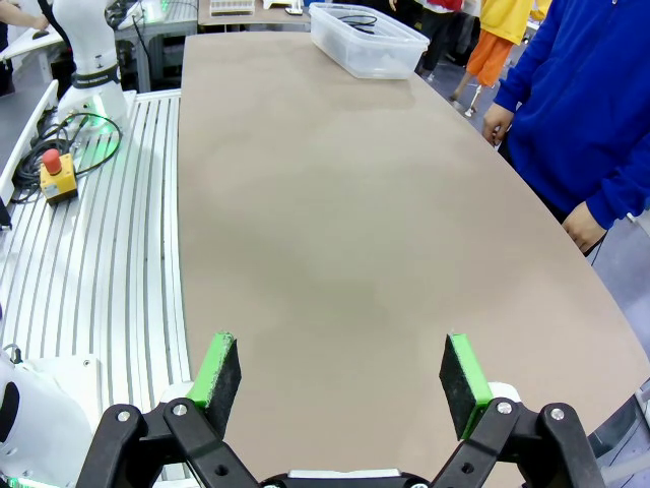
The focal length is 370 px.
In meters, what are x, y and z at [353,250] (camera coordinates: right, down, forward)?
(0.032, -0.001, 0.444)

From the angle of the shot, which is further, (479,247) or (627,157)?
(627,157)

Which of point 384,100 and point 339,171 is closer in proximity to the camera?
point 339,171

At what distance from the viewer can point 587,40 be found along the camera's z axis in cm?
52.3

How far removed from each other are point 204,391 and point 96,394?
0.43m

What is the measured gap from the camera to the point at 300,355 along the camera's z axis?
1.137 feet

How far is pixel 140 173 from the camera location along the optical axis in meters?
0.70

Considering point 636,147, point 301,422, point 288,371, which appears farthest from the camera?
point 636,147

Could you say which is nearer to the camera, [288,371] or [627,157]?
[288,371]

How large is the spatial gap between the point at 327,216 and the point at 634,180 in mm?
610

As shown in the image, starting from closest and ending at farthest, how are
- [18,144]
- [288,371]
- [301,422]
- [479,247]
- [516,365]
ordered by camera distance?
1. [301,422]
2. [288,371]
3. [516,365]
4. [479,247]
5. [18,144]

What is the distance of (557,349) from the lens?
1.269 ft

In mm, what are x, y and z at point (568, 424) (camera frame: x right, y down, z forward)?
(66, 47, 77)

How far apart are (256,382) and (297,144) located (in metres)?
0.39

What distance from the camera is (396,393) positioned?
33.2 cm

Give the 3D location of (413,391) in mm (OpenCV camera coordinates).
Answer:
(85, 137, 336)

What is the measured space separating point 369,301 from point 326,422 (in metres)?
0.14

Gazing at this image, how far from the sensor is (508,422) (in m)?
0.08

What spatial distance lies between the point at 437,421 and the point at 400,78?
781mm

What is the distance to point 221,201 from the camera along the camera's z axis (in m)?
0.47

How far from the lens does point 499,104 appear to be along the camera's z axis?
879mm

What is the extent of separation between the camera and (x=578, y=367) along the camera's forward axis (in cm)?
37.1

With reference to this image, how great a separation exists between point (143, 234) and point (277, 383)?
421mm
